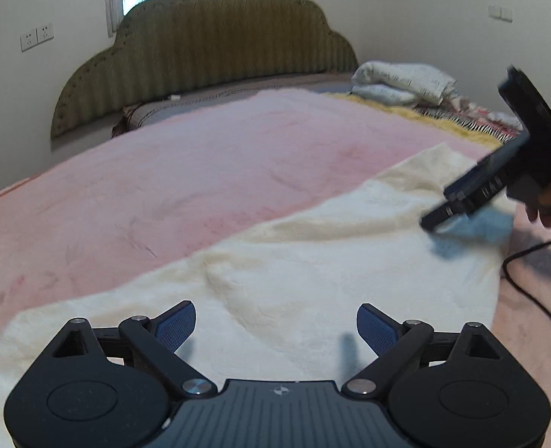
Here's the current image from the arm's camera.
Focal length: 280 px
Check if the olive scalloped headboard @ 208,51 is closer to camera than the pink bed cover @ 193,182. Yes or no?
no

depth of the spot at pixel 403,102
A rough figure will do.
Approximately 81 cm.

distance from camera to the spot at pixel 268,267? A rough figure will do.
About 22 cm from the camera.

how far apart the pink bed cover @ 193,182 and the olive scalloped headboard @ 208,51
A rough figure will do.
Just about 130 cm.

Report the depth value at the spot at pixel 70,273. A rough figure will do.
Roughly 21 cm.

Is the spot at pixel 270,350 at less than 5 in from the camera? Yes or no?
no

